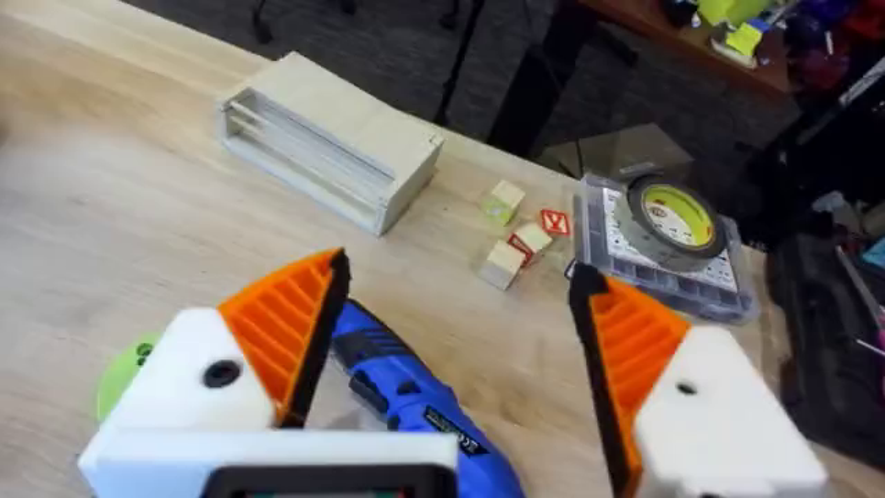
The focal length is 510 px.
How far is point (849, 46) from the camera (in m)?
2.92
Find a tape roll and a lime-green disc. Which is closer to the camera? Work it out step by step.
Tape roll: pixel (668, 220), depth: about 55.3 cm
Lime-green disc: pixel (115, 372), depth: about 33.0 cm
Compare the depths: 33.0 < 55.3
Answer: lime-green disc
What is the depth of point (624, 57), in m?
2.72
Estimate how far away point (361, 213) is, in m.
0.48
